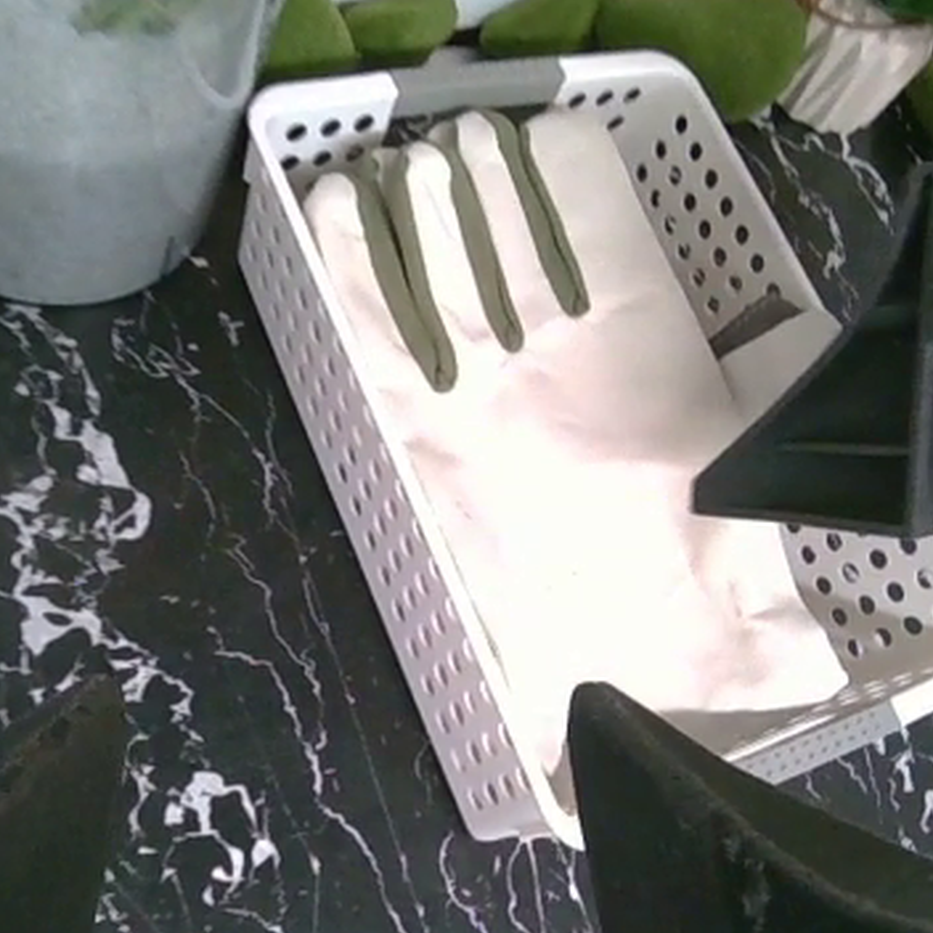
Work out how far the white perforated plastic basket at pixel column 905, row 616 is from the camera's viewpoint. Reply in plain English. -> That's 414 mm.
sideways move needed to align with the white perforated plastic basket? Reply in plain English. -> Roughly 222 mm right for the white perforated plastic basket.
